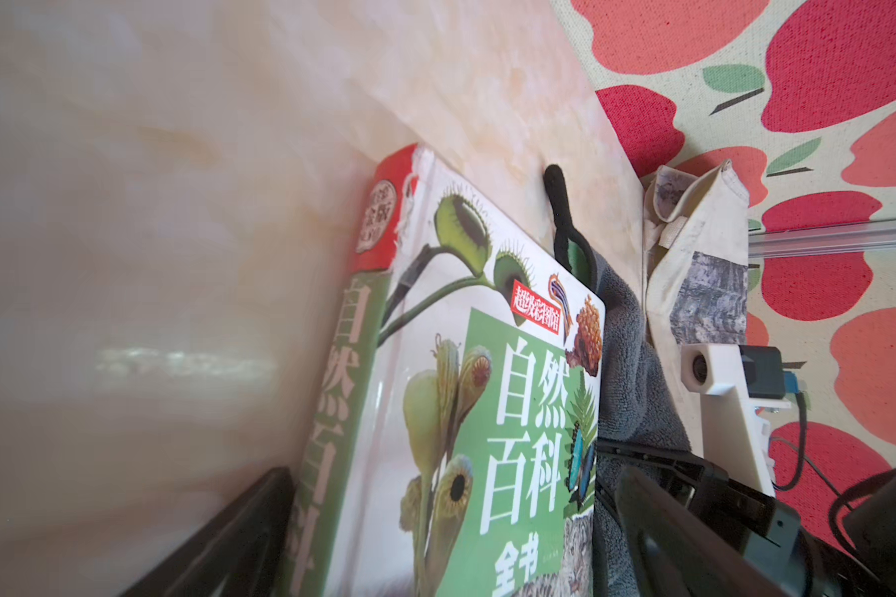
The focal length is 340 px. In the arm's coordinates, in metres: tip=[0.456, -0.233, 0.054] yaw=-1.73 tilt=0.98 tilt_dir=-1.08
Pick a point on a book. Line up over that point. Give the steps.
Book: at (446, 471)
Going straight down, the gripper lands at: (432, 471)
Gap right in the image ≈ 0.006 m
Gap up in the image ≈ -0.002 m
Image right, in the arm's axes = (cos(yaw), sin(yaw)) = (cos(-1.73), sin(-1.73)) = (-0.159, -0.987)
Image up, in the arm's axes = (-sin(yaw), cos(yaw)) = (0.987, -0.159)
Move = gap right * image right + gap up * image up = 0.006 * (-0.159, -0.987) + (-0.002) * (0.987, -0.159) = (-0.003, -0.006) m
New position = tip + move = (0.456, -0.233) + (-0.003, -0.006) = (0.453, -0.239) m
Distance to move = sqrt((-0.003)^2 + (-0.006)^2) = 0.007 m
Already lined up (within 0.02 m)? 0.007 < 0.02, so yes
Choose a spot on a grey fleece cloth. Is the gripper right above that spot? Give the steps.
Grey fleece cloth: at (636, 417)
Going straight down, the gripper lands at: (432, 471)
Gap right in the image ≈ 0.164 m
Gap up in the image ≈ -0.017 m, ignoring height (the point only appears above the landing spot because of the viewpoint)
Image right, in the arm's axes = (cos(yaw), sin(yaw)) = (cos(-1.73), sin(-1.73)) = (-0.159, -0.987)
Image up, in the arm's axes = (-sin(yaw), cos(yaw)) = (0.987, -0.159)
Move = gap right * image right + gap up * image up = 0.164 * (-0.159, -0.987) + (-0.017) * (0.987, -0.159) = (-0.043, -0.159) m
New position = tip + move = (0.456, -0.233) + (-0.043, -0.159) = (0.413, -0.392) m
Distance to move = sqrt((-0.043)^2 + (-0.159)^2) = 0.165 m
Lined up (within 0.02 m)? 0.165 >= 0.02, so no
